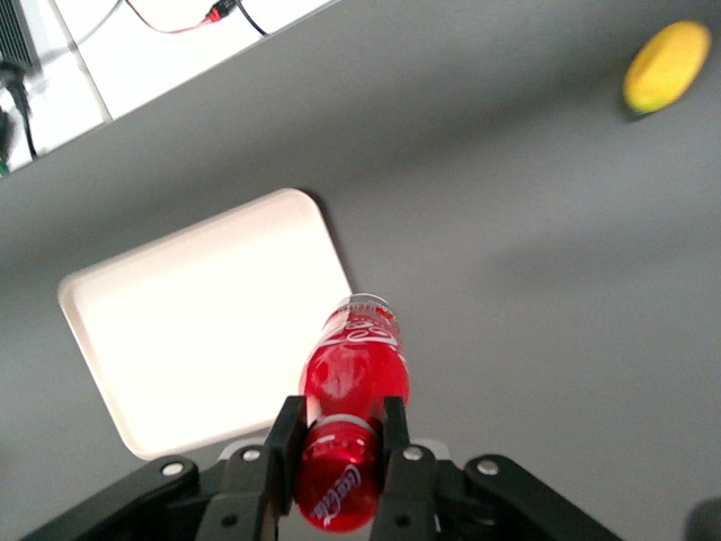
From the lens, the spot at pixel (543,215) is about 47.6 centimeters away.
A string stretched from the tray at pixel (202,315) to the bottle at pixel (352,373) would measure 42.8 centimeters.
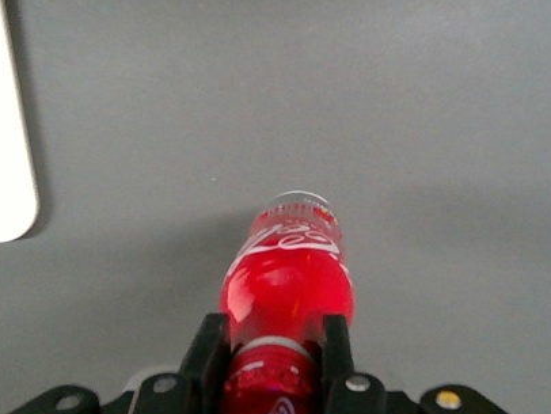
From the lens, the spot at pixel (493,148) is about 43.0 centimeters away.
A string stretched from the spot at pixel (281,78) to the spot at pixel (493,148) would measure 18.8 centimeters.
